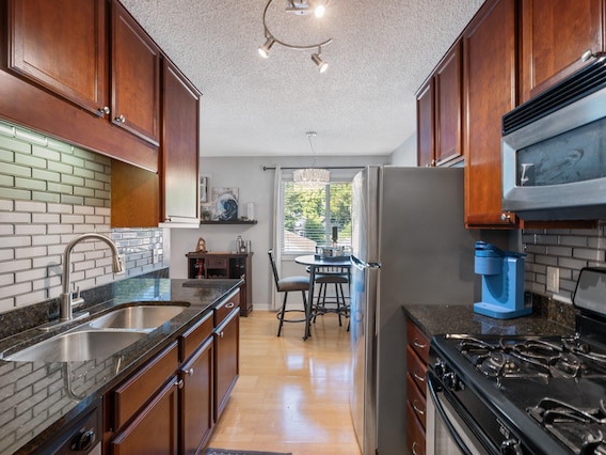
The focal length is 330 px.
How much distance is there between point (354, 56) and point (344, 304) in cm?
330

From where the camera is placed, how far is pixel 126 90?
5.21ft

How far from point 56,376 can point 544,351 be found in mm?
1550

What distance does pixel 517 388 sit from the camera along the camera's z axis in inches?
33.7

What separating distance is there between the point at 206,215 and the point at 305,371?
2982 mm

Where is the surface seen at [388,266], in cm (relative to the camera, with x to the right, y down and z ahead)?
(47, 21, 175)

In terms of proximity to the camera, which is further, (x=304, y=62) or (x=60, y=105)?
(x=304, y=62)

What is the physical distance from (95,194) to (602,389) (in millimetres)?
2347

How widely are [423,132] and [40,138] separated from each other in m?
2.26

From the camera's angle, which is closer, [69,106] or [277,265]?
[69,106]

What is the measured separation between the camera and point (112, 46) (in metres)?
1.47

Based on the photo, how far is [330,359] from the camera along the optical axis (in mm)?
3188

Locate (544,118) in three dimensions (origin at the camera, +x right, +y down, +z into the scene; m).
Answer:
(0.74, -0.33, 0.97)

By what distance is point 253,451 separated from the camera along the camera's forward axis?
1920mm

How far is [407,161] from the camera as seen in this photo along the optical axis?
4.00 m

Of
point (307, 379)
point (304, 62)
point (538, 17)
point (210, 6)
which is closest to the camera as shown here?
point (538, 17)

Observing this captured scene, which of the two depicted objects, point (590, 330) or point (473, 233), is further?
point (473, 233)

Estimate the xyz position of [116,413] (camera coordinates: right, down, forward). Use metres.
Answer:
(-0.57, 0.57, 1.01)

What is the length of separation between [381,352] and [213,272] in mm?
3499

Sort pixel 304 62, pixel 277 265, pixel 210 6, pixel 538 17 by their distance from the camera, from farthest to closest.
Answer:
pixel 277 265 > pixel 304 62 > pixel 210 6 > pixel 538 17

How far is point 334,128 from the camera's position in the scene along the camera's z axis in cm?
353

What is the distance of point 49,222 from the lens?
1.55m

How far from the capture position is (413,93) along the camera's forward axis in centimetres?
252
